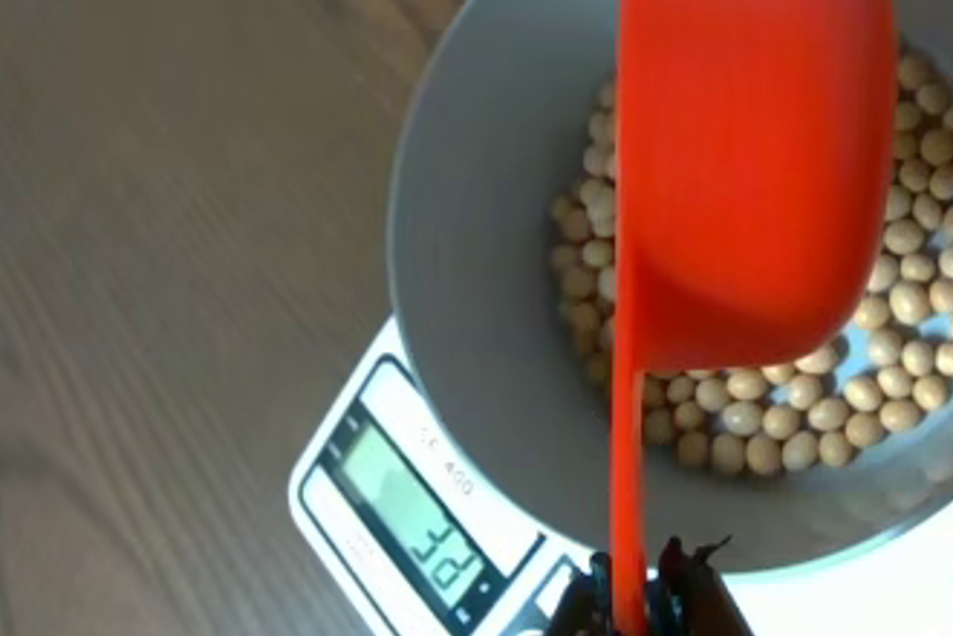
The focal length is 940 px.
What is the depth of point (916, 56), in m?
0.173
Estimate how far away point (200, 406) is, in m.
0.306
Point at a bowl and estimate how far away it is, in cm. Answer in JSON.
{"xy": [463, 143], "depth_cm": 18.2}
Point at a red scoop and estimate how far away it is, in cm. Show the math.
Location: (758, 117)
Opposite edges: (616, 252), (870, 267)
Size in pixels = √((870 - 616)² + (267 - 252)²) = 254 px
Physical size ≈ 2.8 cm
Distance = focal length × physical size / size in pixels = 940 × 2.8 / 254 = 10.4 cm
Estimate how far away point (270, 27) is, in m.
0.313
